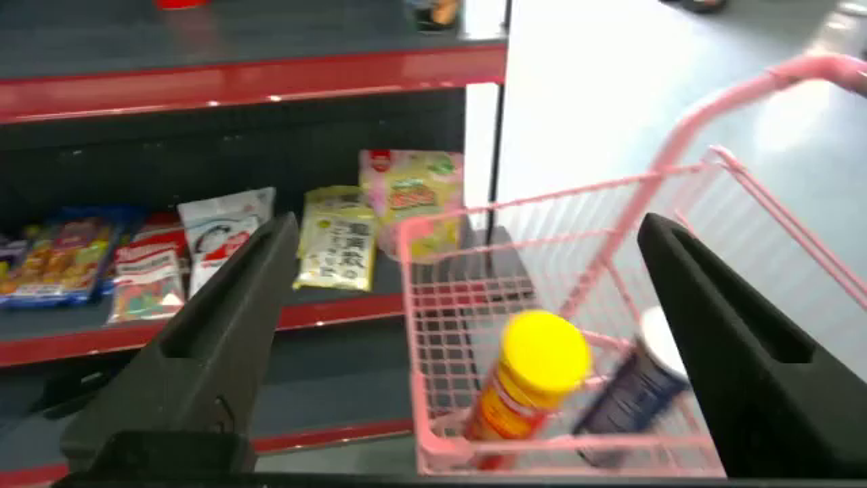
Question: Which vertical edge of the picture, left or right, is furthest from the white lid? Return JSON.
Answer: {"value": "left"}

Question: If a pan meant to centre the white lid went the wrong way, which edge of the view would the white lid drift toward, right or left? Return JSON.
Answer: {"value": "right"}

